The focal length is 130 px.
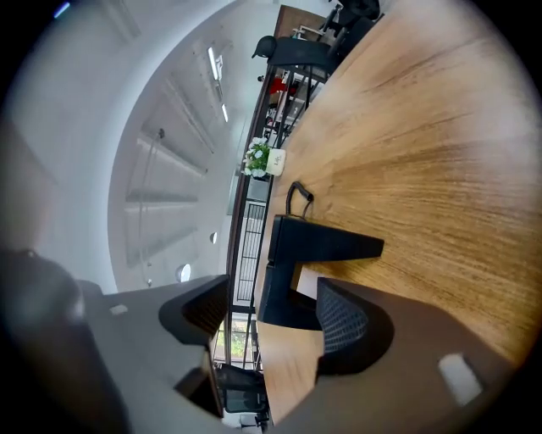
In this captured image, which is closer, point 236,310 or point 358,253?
point 358,253

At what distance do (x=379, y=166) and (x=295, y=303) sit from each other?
6.86 inches

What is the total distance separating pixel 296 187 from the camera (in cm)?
34.8

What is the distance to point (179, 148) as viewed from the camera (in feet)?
9.999

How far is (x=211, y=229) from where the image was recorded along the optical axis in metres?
5.503

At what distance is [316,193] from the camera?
261 millimetres

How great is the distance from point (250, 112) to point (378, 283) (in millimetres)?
6341

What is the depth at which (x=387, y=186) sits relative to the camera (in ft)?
0.344

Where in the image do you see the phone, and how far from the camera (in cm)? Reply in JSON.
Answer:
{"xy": [312, 250], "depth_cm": 11.1}

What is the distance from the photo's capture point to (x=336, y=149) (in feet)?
0.660

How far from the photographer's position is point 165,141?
2410 millimetres

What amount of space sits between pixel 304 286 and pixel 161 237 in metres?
4.472

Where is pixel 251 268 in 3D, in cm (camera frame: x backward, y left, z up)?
(-560.6, 95.6, -240.3)

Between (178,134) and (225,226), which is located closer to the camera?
(178,134)

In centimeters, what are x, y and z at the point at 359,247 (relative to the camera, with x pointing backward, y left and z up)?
(-10.6, -8.2, -2.9)

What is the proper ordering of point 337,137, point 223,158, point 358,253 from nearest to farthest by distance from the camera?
point 358,253 < point 337,137 < point 223,158

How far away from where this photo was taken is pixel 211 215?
5415 mm

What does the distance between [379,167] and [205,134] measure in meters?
5.573
